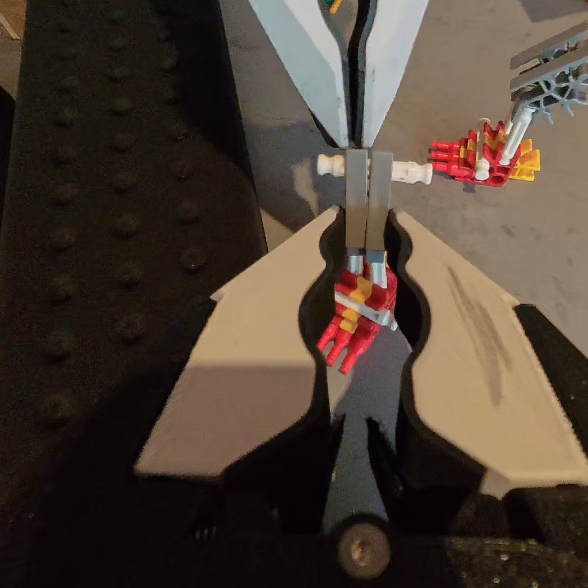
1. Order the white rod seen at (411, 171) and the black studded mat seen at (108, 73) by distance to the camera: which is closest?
the white rod
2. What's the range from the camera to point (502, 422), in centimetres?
6.7 cm
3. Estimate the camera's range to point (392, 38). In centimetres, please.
10.6 cm
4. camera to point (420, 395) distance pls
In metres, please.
0.073 m
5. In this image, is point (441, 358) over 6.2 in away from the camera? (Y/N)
N
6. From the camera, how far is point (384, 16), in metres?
0.103 m
